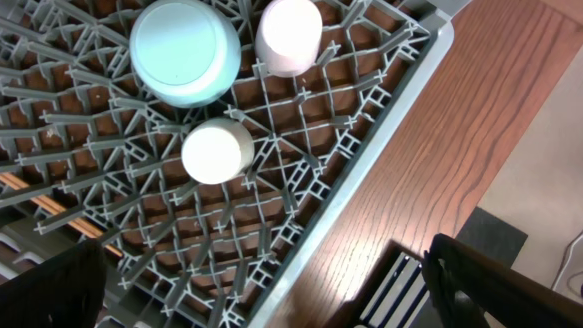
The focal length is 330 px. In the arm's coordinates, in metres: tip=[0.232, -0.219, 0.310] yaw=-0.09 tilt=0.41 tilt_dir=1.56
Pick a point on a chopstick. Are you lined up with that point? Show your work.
Chopstick: at (50, 206)
Spot straight below the gripper: (270, 168)
Gap right in the image ≈ -0.282 m
Gap up in the image ≈ -0.052 m
Image right, in the arm's axes = (cos(yaw), sin(yaw)) = (cos(-0.09), sin(-0.09)) = (0.996, -0.090)
Image up, in the arm's axes = (-sin(yaw), cos(yaw)) = (0.090, 0.996)
Move = gap right · image right + gap up · image up = -0.282 · (0.996, -0.090) + (-0.052) · (0.090, 0.996) = (-0.286, -0.026) m
New position = tip + move = (0.232, -0.219) + (-0.286, -0.026) = (-0.054, -0.245) m
Length of the move = √((-0.286)² + (-0.026)²) = 0.287 m
Lined up (within 0.02 m)? 0.287 ≥ 0.02, so no
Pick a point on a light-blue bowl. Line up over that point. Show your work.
Light-blue bowl: at (184, 38)
Spot straight below the gripper: (270, 168)
Gap right in the image ≈ -0.084 m
Gap up in the image ≈ 0.135 m
Image right, in the arm's axes = (cos(yaw), sin(yaw)) = (cos(-0.09), sin(-0.09)) = (0.996, -0.090)
Image up, in the arm's axes = (-sin(yaw), cos(yaw)) = (0.090, 0.996)
Move = gap right · image right + gap up · image up = -0.084 · (0.996, -0.090) + 0.135 · (0.090, 0.996) = (-0.072, 0.142) m
New position = tip + move = (0.232, -0.219) + (-0.072, 0.142) = (0.160, -0.077) m
Length of the move = √((-0.072)² + 0.142²) = 0.159 m
Lined up already (within 0.02 m)? 0.159 ≥ 0.02, so no
